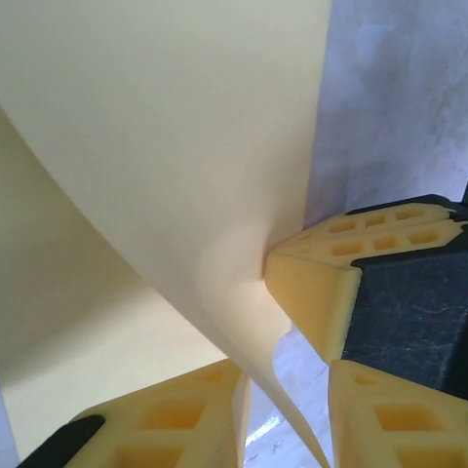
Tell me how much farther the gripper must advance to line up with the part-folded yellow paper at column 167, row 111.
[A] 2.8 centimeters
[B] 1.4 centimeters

A

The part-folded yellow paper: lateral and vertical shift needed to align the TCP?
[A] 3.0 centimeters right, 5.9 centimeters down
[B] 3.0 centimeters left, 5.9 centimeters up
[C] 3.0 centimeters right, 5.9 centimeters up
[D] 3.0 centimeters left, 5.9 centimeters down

B

